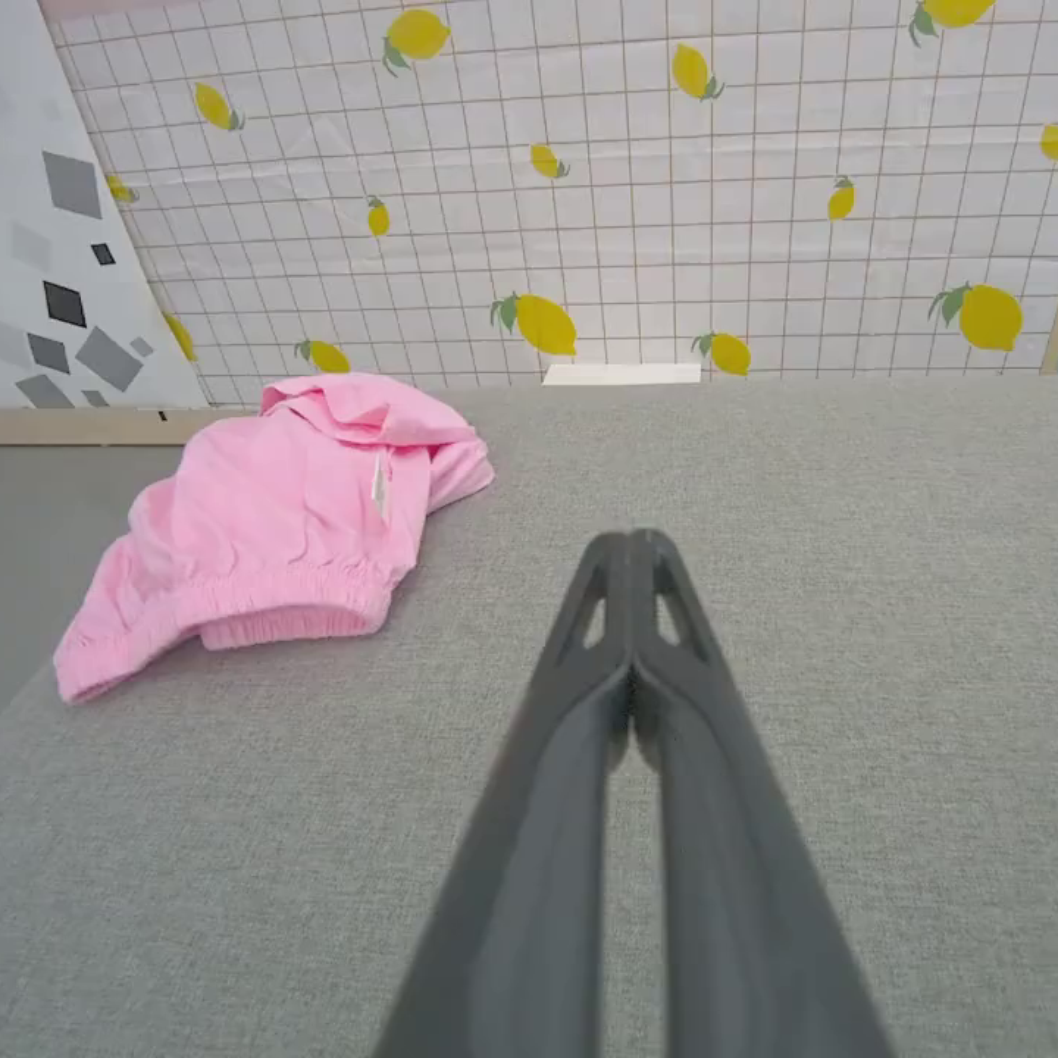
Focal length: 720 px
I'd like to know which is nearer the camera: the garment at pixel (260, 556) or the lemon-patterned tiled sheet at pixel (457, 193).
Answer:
garment
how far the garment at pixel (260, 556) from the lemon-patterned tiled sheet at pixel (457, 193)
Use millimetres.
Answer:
734
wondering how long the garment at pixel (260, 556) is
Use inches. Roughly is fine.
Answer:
7
